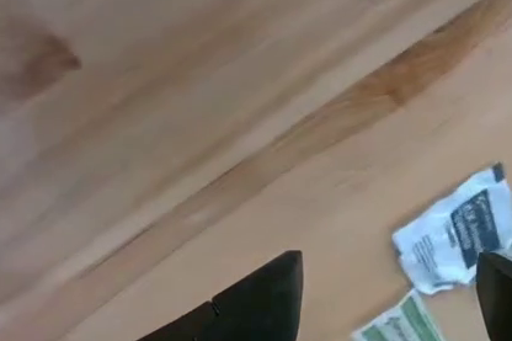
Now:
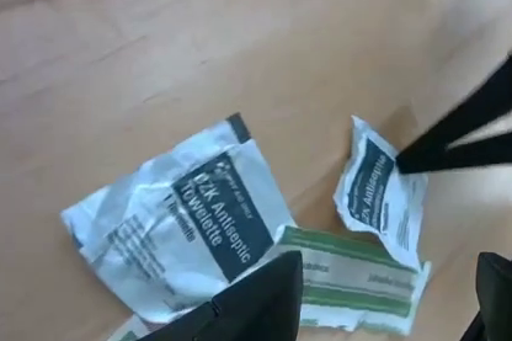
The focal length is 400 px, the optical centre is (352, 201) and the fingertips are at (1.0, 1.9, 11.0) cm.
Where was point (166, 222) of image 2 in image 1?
[443, 237]
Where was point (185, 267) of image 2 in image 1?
[447, 263]
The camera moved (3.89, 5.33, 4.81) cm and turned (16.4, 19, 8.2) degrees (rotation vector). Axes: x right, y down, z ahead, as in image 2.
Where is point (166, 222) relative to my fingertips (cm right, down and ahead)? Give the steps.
Match in image 1: (443, 237)
Lens distortion: small
Without the rotation = (443, 237) rotated by (-16.4, -19, -8.2) degrees = (323, 353)
Disparity in x = 323 − 166 = 157 px
Pixels from centre = 323 − 352 = -29 px
Depth = (focal length × move right − pixels from centre × move ahead) / disparity = (400 × 3.89 − (-29) × 4.81) / 157 = (1556 − (-139.49)) / 157 = 1695.49 / 157 = 10.8 cm
Right of the camera = (x − centre x) × depth / focal length = (166 − 352) × 10.8 / 400 = -5.0 cm
Down from the camera = (y − centre y) × depth / focal length = (222 − 201) × 10.8 / 400 = 0.6 cm
From the fingertips = (right, down, depth) − fingertips = (-5.0, 0.6, 10.8) − (1.0, 1.9, 11.0) = (-6.0, -1.3, -0.2) cm
If I closed now, would that point be between the fingertips? no
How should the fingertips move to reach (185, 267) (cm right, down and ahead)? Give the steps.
Match in image 1: (447, 263)
Lens distortion: small
Without the rotation = (447, 263) rotated by (-16.4, -19, -8.2) degrees = (331, 380)
Disparity in x = 331 − 185 = 146 px
Pixels from centre = 331 − 352 = -21 px
Depth = (focal length × move right − pixels from centre × move ahead) / disparity = (400 × 3.89 − (-21) × 4.81) / 146 = (1556 − (-101.01)) / 146 = 1657.01 / 146 = 11.3 cm
Right of the camera = (x − centre x) × depth / focal length = (185 − 352) × 11.3 / 400 = -4.7 cm
Down from the camera = (y − centre y) × depth / focal length = (267 − 201) × 11.3 / 400 = 1.9 cm
From the fingertips = (right, down, depth) − fingertips = (-4.7, 1.9, 11.3) − (1.0, 1.9, 11.0) = (-5.7, 0.0, 0.3) cm
If I closed now, would that point be between the fingertips? no
